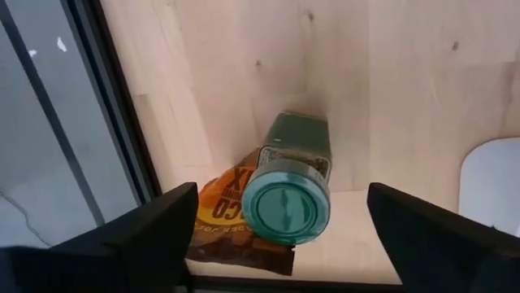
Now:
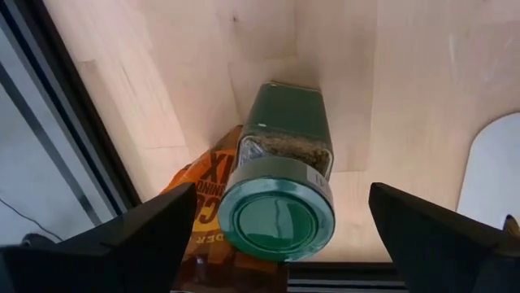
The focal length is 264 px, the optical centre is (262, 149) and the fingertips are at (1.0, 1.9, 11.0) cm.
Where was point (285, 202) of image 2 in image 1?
[292, 191]
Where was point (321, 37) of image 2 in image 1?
[326, 77]
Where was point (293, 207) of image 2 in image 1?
[298, 195]
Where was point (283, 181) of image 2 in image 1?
[291, 174]
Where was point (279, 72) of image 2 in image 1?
[292, 105]
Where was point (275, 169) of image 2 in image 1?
[285, 166]
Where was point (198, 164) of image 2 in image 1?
[224, 177]
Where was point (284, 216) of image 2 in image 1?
[292, 202]
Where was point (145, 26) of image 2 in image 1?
[190, 69]
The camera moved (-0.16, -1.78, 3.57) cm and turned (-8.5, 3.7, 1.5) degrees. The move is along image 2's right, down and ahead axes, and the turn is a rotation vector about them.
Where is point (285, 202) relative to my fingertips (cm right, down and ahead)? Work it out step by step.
Match in image 1: (292, 191)
Lens distortion: small
Corrected for the turn = (292, 191) rotated by (8.5, -3.7, -1.5) degrees = (275, 151)
Parallax in y = 151 − 202 = -51 px
Pixels from centre = 151 − 149 = 2 px
Depth = (focal length × move down − pixels from centre × move ahead) / parallax = (264 × (-1.78) − 2 × 3.57) / (-51) = (-469.92 − 7.14) / (-51) = -477.06 / (-51) = 9.4 cm
Right of the camera = (x − centre x) × depth / focal length = (285 − 262) × 9.4 / 264 = 0.8 cm
Down from the camera = (y − centre y) × depth / focal length = (202 − 149) × 9.4 / 264 = 1.9 cm
Offset = (right, down, depth) − fingertips = (0.8, 1.9, 9.4) − (1.0, 1.9, 11.0) = (-0.2, 0.0, -1.6) cm
If I closed now, would that point be between the fingertips? yes
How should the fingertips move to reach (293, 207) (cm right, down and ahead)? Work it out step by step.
Match in image 1: (298, 195)
Lens distortion: small
Corrected for the turn = (298, 195) rotated by (8.5, -3.7, -1.5) degrees = (281, 154)
Parallax in y = 154 − 207 = -53 px
Pixels from centre = 154 − 149 = 5 px
Depth = (focal length × move down − pixels from centre × move ahead) / parallax = (264 × (-1.78) − 5 × 3.57) / (-53) = (-469.92 − 17.85) / (-53) = -487.77 / (-53) = 9.2 cm
Right of the camera = (x − centre x) × depth / focal length = (293 − 262) × 9.2 / 264 = 1.1 cm
Down from the camera = (y − centre y) × depth / focal length = (207 − 149) × 9.2 / 264 = 2.0 cm
Offset = (right, down, depth) − fingertips = (1.1, 2.0, 9.2) − (1.0, 1.9, 11.0) = (0.1, 0.1, -1.8) cm
If I closed now, would that point be between the fingertips? yes
